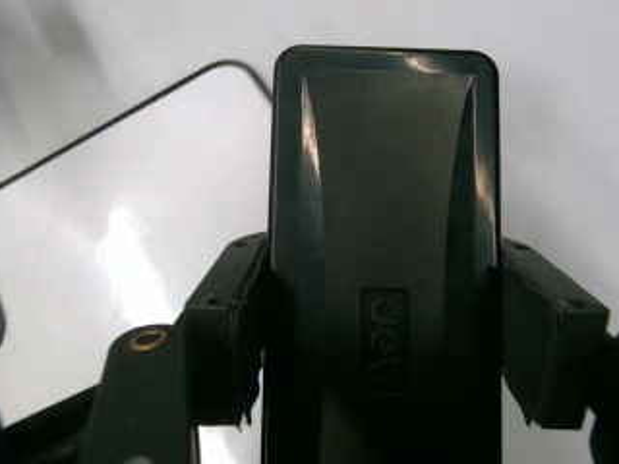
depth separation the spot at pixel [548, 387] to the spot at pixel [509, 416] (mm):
95
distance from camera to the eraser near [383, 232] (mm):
76
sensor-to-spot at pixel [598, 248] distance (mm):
173
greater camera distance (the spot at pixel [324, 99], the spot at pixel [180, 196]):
spot at pixel [180, 196]
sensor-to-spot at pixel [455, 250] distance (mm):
76
